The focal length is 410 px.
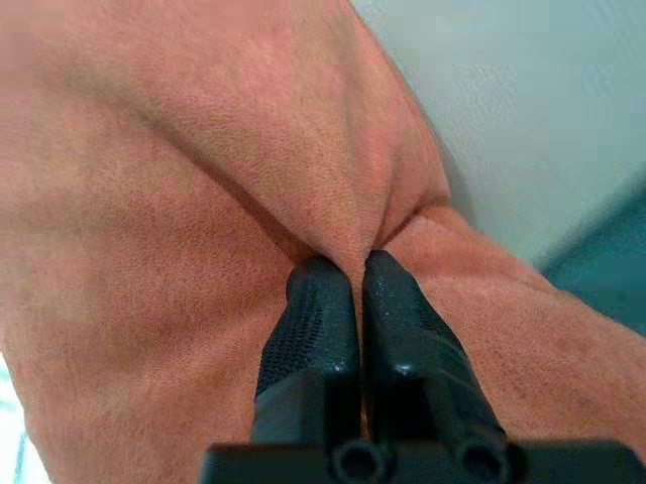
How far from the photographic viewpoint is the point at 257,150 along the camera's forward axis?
8.6 centimetres

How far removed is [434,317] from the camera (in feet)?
0.23

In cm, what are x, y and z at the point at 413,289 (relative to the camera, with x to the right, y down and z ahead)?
(1.6, 1.0, 7.4)

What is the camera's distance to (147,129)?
0.10m

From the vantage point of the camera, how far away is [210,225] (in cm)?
9.7

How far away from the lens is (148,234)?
0.10m

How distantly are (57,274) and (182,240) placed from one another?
0.130 ft

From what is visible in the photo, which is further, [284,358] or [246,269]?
[246,269]

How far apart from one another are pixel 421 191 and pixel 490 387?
0.06 meters

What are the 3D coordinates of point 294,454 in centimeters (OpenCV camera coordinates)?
(-0.4, 2.8, 5.3)

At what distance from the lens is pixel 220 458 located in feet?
0.17

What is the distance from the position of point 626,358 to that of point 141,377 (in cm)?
11.1

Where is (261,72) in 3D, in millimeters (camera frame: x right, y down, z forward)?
(-14, -36, 89)

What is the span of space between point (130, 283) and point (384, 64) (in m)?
0.09

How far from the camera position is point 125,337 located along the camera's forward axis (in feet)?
0.33

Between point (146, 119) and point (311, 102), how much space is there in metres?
0.04

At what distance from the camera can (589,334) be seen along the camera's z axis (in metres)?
0.09

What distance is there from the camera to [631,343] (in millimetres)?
87

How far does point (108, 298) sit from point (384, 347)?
0.247 ft

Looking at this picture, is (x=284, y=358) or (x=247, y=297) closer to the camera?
(x=284, y=358)
